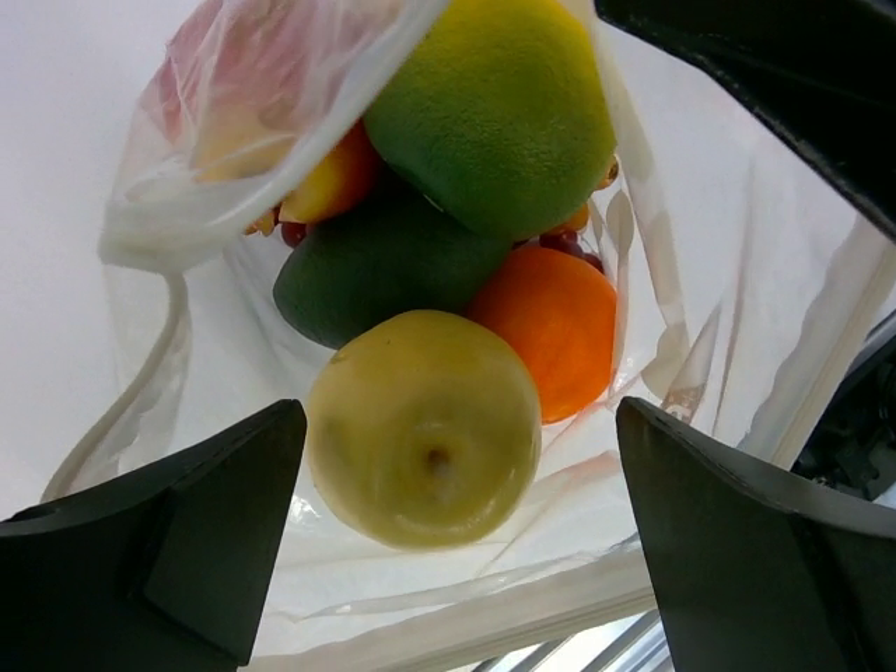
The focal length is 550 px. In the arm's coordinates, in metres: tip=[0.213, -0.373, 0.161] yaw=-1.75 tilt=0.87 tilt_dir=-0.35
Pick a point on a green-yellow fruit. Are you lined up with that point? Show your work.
Green-yellow fruit: at (424, 441)
Spot straight below the gripper: (458, 407)
Error right in the picture ≈ -0.010 m
Error up in the picture ≈ -0.009 m
Picture right, in the arm's axes = (cos(yaw), sin(yaw)) = (cos(-1.75), sin(-1.75)) = (-0.178, -0.984)
Picture up, in the arm's axes = (-sin(yaw), cos(yaw)) = (0.984, -0.178)
Move = error right × picture right + error up × picture up = -0.010 × (-0.178, -0.984) + (-0.009) × (0.984, -0.178) = (-0.007, 0.011) m
Target = tip + move = (0.213, -0.373) + (-0.007, 0.011) = (0.206, -0.362) m
Length of the move = √((-0.007)² + 0.011²) = 0.013 m
Lined up (within 0.02 m)? 0.013 < 0.02, so yes
